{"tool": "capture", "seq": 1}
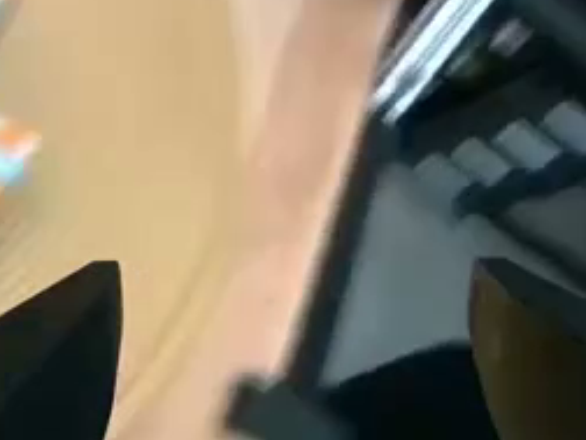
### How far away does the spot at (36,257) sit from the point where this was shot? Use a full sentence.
Seen from the camera, the spot at (36,257) lies at a depth of 10.9in.

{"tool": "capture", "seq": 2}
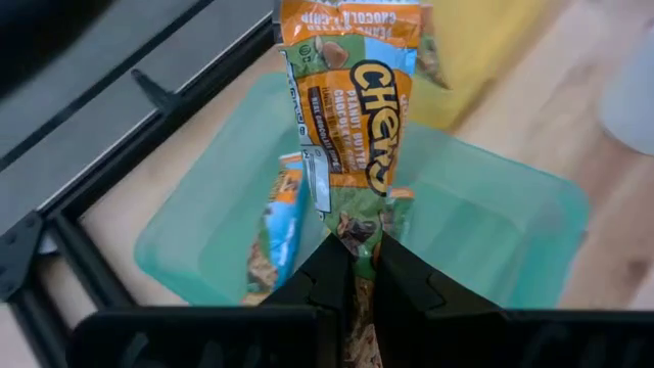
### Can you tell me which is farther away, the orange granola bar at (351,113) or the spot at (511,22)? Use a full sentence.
Between the orange granola bar at (351,113) and the spot at (511,22), the more distant from the lens is the spot at (511,22).

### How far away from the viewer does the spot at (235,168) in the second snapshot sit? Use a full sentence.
The depth of the spot at (235,168) in the second snapshot is 12.7in.

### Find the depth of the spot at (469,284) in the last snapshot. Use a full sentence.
The z-distance from the camera to the spot at (469,284) in the last snapshot is 10.0in.

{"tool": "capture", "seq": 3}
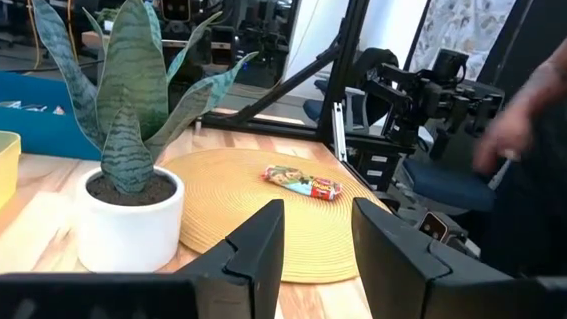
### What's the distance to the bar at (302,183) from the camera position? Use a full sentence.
The picture puts the bar at (302,183) at a depth of 21.1in.

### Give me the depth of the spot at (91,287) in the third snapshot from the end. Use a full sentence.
Looking through the camera, the spot at (91,287) in the third snapshot from the end is about 3.7in away.

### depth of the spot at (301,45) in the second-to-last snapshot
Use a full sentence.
The spot at (301,45) in the second-to-last snapshot sits 3.1in from the camera.

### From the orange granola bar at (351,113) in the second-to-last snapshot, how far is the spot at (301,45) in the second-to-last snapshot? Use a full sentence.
A string stretched from the orange granola bar at (351,113) in the second-to-last snapshot to the spot at (301,45) in the second-to-last snapshot would measure 0.8in.

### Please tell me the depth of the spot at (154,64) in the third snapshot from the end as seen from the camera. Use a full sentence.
As far as I can tell, the spot at (154,64) in the third snapshot from the end is 12.7in from the camera.

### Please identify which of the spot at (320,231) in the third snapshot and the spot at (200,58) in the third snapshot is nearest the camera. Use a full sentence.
Between the spot at (320,231) in the third snapshot and the spot at (200,58) in the third snapshot, the one that comes first in depth is the spot at (320,231) in the third snapshot.

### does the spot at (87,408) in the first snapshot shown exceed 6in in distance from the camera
No.

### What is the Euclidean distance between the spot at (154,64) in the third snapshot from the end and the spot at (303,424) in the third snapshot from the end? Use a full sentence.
The spot at (303,424) in the third snapshot from the end lies at a distance from the spot at (154,64) in the third snapshot from the end of about 6.5in.

